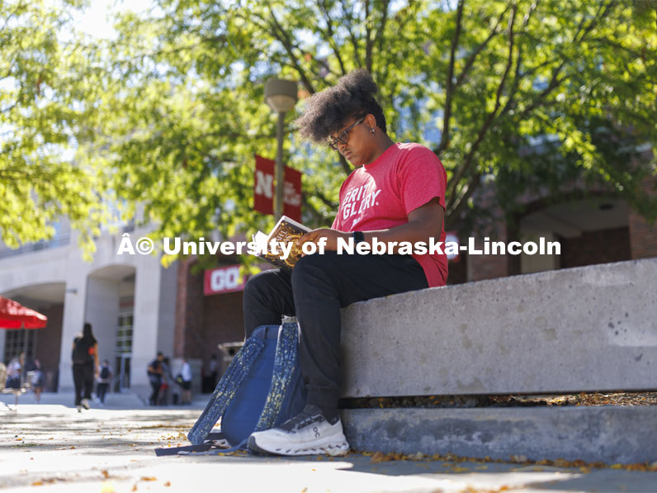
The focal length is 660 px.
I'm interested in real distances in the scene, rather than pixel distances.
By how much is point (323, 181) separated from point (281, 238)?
1111cm

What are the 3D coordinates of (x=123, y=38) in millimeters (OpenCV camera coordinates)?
(-3526, -3578, 11484)

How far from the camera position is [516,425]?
8.99 feet

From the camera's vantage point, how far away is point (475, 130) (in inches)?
421

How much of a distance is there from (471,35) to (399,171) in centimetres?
929

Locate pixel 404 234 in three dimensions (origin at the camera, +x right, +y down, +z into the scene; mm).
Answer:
(372, -57, 3268)

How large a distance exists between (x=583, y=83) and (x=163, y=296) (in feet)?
65.1

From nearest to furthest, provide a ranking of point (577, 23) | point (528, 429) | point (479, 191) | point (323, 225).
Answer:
point (528, 429)
point (577, 23)
point (323, 225)
point (479, 191)

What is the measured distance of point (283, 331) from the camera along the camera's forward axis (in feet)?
11.6

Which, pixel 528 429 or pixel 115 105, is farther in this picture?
pixel 115 105

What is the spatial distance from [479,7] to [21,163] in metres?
9.10

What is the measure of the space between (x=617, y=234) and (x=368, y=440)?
833 inches

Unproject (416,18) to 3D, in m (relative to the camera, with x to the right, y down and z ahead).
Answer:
(1.56, -4.03, 11.74)

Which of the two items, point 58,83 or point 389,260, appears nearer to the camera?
point 389,260

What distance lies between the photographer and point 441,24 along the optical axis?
11.6m

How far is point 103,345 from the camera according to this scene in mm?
28836

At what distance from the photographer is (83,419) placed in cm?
884

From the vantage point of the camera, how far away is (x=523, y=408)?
109 inches

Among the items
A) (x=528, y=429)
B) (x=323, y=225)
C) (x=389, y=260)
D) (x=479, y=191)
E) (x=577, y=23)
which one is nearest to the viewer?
(x=528, y=429)

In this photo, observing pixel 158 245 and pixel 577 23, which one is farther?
pixel 158 245

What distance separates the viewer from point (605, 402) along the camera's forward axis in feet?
11.5

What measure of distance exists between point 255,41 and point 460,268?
41.2 feet

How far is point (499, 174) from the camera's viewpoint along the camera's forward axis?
46.1 feet
